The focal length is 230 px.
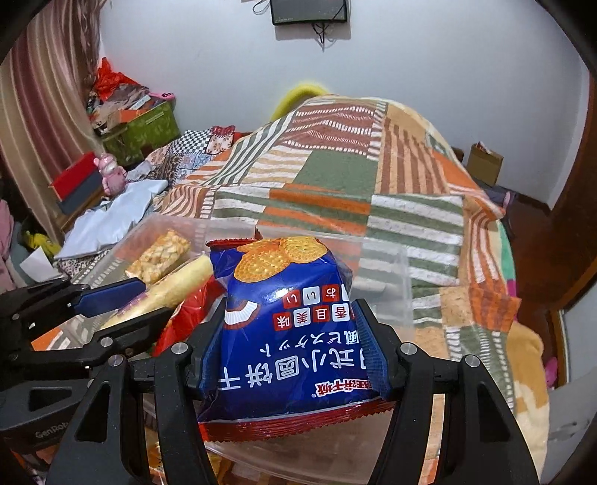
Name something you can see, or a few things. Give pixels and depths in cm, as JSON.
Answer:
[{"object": "bin", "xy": [388, 272], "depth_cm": 22.1}, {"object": "roll pack", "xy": [175, 287], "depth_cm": 12.4}, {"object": "blue biscuit bag", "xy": [291, 317], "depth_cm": 8.8}]

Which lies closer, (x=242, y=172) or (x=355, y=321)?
(x=355, y=321)

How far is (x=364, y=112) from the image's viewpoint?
0.396 meters

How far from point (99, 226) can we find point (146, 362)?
0.783 m

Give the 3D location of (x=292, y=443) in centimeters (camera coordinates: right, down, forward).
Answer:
(0.0, 13.4, 11.6)

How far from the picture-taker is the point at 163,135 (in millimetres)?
1298

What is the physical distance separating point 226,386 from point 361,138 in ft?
1.357

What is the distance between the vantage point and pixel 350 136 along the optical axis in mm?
374

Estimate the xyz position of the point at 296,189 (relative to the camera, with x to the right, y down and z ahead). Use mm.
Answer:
(5, -71, 276)

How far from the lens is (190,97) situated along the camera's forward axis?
1258mm

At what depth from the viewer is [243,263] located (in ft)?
0.328

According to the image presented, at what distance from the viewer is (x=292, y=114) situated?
17.99 inches

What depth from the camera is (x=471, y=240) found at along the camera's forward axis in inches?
9.44

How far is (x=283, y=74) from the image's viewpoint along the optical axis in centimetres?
107.4

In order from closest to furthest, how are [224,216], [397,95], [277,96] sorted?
[224,216] → [397,95] → [277,96]

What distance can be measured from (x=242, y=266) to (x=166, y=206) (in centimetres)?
37.6

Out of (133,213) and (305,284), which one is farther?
(133,213)

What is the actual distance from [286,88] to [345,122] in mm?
1041
